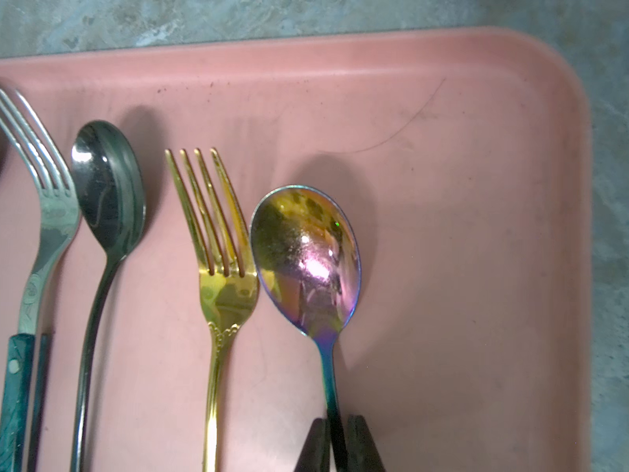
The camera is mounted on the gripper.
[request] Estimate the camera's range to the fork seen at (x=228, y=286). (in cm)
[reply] 10.7 centimeters.
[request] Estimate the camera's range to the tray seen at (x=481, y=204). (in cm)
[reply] 8.6 centimeters.
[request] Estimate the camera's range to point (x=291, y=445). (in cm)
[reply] 10.3 centimeters.
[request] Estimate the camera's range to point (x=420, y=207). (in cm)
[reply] 9.0 centimeters.
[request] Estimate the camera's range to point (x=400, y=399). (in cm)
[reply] 9.4 centimeters.
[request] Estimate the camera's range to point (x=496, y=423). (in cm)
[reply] 8.6 centimeters.
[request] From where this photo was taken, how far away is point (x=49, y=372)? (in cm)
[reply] 13.3 centimeters.
